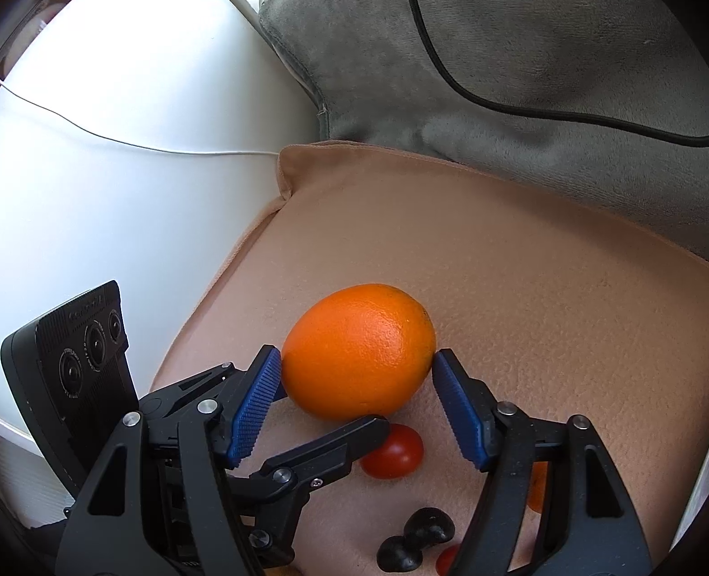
From where the picture was taken, the spot at pixel column 384, row 428 is about 4in away.
In camera coordinates, the spot at pixel column 456, row 299 has a depth of 6in.
In the real scene, the spot at pixel column 159, row 273 and the spot at pixel column 141, row 315 are separated by 2in, point to point.
Seen from the camera, the spot at pixel column 159, row 273 lies at a depth of 9in.
The real-world distance between the spot at pixel column 423, row 368 and the spot at pixel column 384, row 428 is approximately 1in.
Between the spot at pixel column 202, row 133 and the spot at pixel column 385, row 511, the distance is 13in.
The spot at pixel column 141, row 315 is at a depth of 9in.
The depth of the spot at pixel column 385, row 511 is 5in.
